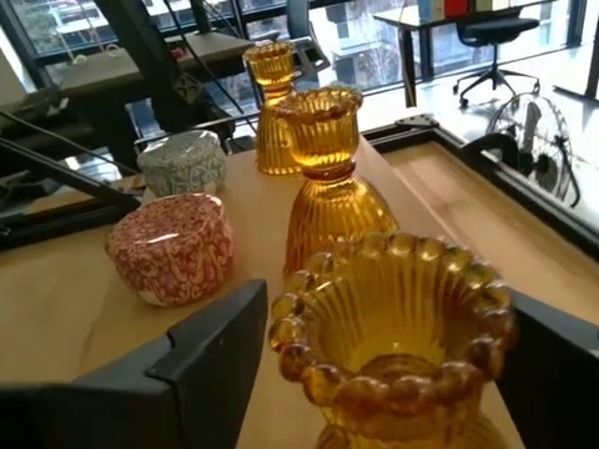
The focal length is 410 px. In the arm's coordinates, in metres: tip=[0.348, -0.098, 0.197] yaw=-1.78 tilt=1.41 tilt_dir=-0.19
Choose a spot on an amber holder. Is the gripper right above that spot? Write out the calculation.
Amber holder: at (393, 331)
Spot straight below the gripper: (378, 294)
Gap right in the image: about 0.003 m
Gap up in the image: about -0.011 m
Image right, in the arm's axes = (cos(yaw), sin(yaw)) = (cos(-1.78), sin(-1.78)) = (-0.208, -0.978)
Image up, in the arm's axes = (-sin(yaw), cos(yaw)) = (0.978, -0.208)
Move = gap right * image right + gap up * image up = 0.003 * (-0.208, -0.978) + (-0.011) * (0.978, -0.208) = (-0.011, -0.001) m
Goal = tip + move = (0.348, -0.098) + (-0.011, -0.001) = (0.337, -0.099) m
Distance to move = sqrt((-0.011)^2 + (-0.001)^2) = 0.011 m
Lined up (within 0.02 m)? 0.011 < 0.02, so yes
